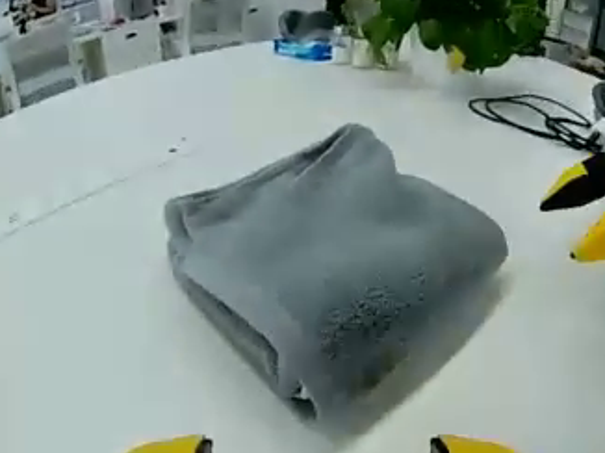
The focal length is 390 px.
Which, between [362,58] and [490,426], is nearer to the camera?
[490,426]

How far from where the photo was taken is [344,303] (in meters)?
0.17

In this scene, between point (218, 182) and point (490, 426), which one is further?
point (218, 182)

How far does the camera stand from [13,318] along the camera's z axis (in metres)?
0.23

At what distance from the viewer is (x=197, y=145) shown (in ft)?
1.49

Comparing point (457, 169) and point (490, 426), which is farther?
point (457, 169)

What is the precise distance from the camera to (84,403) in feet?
0.59

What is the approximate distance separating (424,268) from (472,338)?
0.207 ft

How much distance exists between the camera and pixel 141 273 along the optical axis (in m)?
0.27

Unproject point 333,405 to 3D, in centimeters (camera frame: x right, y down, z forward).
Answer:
(1.3, 8.3, 16.9)

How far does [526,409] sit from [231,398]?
0.536ft

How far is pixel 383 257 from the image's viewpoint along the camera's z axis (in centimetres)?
20.1

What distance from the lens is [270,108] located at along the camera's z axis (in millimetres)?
554

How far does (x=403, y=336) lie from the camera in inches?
7.39

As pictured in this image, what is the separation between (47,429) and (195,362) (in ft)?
0.33

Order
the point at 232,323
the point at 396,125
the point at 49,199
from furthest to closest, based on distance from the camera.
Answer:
the point at 396,125
the point at 49,199
the point at 232,323

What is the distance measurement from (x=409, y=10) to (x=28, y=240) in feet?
2.13

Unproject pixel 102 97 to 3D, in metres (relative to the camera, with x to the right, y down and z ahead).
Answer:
(-0.400, -0.262, 0.684)

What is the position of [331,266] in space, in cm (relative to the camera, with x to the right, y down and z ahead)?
(1.4, 1.9, 19.1)

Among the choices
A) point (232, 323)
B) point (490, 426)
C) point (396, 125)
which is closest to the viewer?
point (490, 426)

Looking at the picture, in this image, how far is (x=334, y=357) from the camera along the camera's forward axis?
0.17 m

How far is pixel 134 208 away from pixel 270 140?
186mm

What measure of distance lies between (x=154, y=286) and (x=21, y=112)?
2.522 feet
